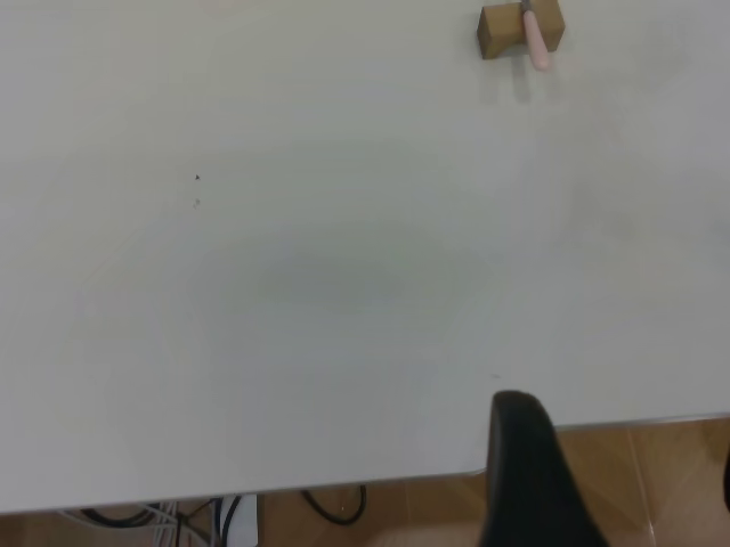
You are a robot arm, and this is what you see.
### Distance of the spoon near (537,43) relative to the wooden floor near (638,479)? [cm] Don't use digits.
Ninety-nine centimetres.

### depth from camera for the wooden floor near (638,479)
[cm] Don't use digits.
One hundred twenty-eight centimetres.

### How far does the surface at (690,35) sit from the surface at (557,347)? [cm] Don't use digits.
Thirty centimetres.

### Report the depth value at the spoon near (537,43). [cm] Don't use digits.
Fifty-three centimetres.

### Could you estimate how far the surface at (690,35) is from the camera? [cm] Don't use digits.
Fifty-eight centimetres.

### Need the closer of the surface at (61,260) and the surface at (267,524) to the camera.
The surface at (61,260).

### what's the real distance the surface at (61,260) to the surface at (451,52)
[cm] Don't use digits.
Thirty-four centimetres.

### What depth would a depth sensor at the camera report for the surface at (451,52)? [cm] Don't use digits.
Fifty-seven centimetres.

